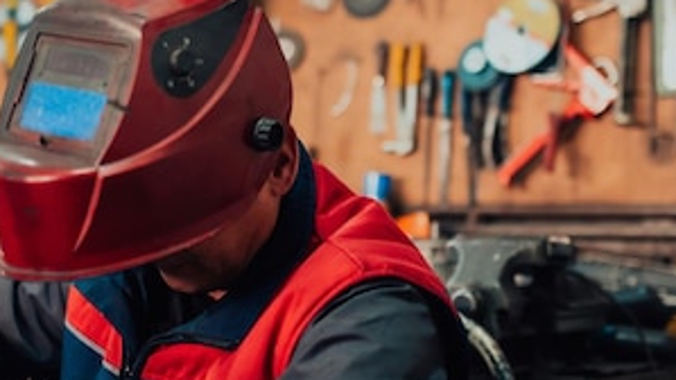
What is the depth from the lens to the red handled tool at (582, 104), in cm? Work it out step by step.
Edge pixels: (604, 66), (500, 184)
Actual span parallel to the image plane ≈ 31.6 cm
Span in the image = √((604 - 500)² + (184 - 66)²) = 157 px
Focal length ≈ 1380 px
Depth = focal length · actual span / span in the image = 1380 · 31.6 / 157 = 277.8 cm
